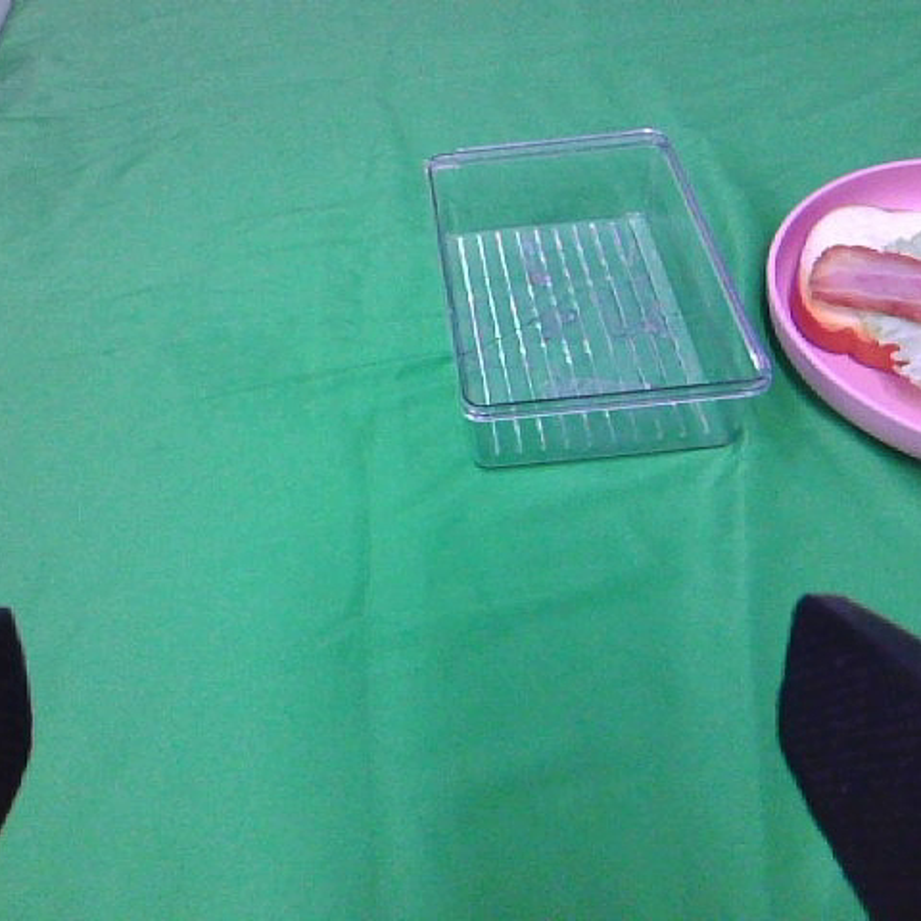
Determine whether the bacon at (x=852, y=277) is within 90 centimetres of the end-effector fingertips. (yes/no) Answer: yes
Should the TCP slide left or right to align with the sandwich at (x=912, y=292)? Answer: right
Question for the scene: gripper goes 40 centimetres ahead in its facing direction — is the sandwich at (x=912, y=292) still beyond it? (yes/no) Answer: no
